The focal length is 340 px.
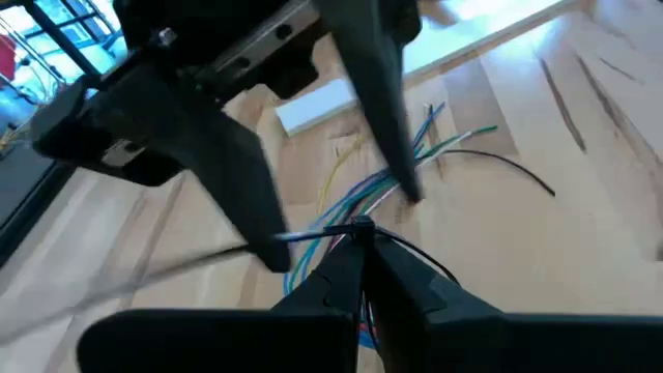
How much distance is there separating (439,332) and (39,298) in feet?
1.296

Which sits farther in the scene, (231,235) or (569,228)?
(231,235)

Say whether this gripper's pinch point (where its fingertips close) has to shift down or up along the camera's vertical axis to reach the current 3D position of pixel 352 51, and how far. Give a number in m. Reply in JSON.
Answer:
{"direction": "up", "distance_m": 0.053}

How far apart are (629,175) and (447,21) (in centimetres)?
27.7

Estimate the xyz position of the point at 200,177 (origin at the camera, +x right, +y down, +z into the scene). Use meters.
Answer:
(-0.037, -0.003, 0.093)

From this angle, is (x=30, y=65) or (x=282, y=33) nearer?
(x=282, y=33)

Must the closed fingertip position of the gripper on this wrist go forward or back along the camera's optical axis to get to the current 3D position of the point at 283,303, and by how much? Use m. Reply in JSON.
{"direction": "back", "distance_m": 0.048}

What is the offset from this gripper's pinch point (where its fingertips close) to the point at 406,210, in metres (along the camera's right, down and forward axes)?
(0.045, -0.003, 0.148)

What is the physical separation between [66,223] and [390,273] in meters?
0.426

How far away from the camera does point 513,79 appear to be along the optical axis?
315 mm

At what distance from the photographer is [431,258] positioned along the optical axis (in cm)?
22.7

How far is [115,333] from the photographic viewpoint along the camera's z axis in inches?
1.33

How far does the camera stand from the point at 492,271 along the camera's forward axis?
0.695 feet

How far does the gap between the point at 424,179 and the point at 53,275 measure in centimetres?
36.2

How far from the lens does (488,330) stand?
1.48 inches

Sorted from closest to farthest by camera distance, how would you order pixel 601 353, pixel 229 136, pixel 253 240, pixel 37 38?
pixel 601 353, pixel 253 240, pixel 229 136, pixel 37 38

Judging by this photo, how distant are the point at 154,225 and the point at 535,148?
34.6 cm

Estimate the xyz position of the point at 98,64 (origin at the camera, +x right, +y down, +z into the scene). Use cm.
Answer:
(-176.0, -93.5, 248.1)

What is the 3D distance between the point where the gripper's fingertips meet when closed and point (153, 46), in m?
0.098

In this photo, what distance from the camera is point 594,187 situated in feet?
0.747

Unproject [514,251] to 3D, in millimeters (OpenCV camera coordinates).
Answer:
(117, 40, 216)

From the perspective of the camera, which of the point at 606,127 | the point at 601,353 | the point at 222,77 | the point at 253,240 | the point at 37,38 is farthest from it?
the point at 37,38

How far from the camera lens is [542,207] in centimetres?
22.9

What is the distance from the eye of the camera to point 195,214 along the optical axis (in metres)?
0.319

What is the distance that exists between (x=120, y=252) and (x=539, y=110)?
0.400 m

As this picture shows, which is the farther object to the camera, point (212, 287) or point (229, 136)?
point (212, 287)

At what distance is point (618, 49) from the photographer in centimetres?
30.2
